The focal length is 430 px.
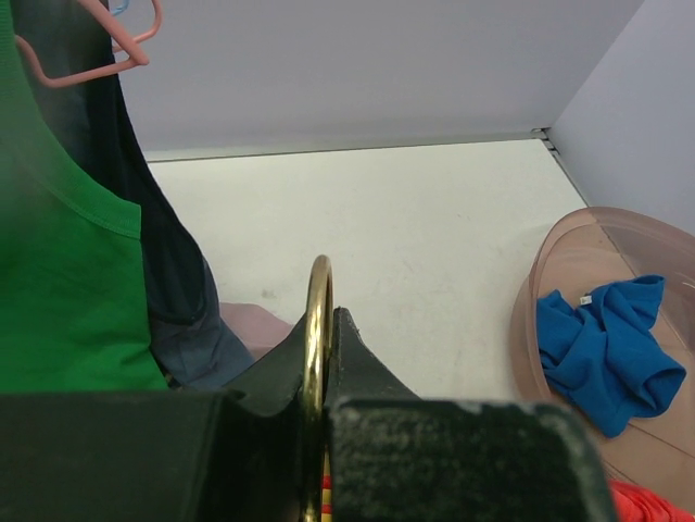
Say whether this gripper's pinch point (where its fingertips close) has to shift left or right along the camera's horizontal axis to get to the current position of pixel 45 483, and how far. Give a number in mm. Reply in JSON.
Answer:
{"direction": "left", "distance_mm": 16}

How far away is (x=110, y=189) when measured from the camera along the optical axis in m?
0.31

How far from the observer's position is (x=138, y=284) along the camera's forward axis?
0.34 m

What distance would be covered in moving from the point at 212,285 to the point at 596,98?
0.82 m

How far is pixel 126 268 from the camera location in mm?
321

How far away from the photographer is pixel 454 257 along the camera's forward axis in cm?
68.3

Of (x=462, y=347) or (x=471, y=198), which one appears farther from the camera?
(x=471, y=198)

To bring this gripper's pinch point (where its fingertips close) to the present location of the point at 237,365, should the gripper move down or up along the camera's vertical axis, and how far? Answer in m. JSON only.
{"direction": "down", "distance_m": 0.088}

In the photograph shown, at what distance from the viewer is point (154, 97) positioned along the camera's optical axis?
2.067 feet

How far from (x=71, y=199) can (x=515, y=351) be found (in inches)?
21.17

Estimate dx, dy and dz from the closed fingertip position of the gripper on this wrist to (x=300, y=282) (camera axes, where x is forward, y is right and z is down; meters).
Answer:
(0.458, -0.059, 0.006)

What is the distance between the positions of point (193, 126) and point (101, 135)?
1.427 feet

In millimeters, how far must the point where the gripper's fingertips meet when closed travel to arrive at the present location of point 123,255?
229

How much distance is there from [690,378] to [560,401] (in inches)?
9.13

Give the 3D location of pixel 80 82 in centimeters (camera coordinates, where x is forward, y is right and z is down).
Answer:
(24.5, -15.3, -10.6)

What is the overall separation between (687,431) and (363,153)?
64.5cm

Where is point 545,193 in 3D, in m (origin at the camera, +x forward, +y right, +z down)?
(0.809, 0.382, -0.138)

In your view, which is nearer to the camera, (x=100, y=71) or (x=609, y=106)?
(x=100, y=71)

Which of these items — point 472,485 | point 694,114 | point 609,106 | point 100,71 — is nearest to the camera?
point 472,485

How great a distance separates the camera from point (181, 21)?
54.8 cm

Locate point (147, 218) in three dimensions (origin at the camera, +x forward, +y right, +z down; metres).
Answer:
(0.351, -0.163, -0.039)

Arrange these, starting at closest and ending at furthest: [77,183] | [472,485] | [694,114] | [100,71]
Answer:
[472,485], [100,71], [77,183], [694,114]

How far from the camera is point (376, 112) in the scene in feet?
2.53

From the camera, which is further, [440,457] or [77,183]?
[77,183]

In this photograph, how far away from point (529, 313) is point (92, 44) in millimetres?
499

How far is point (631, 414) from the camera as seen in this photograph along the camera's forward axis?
1.839 feet

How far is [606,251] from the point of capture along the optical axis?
69.8 cm
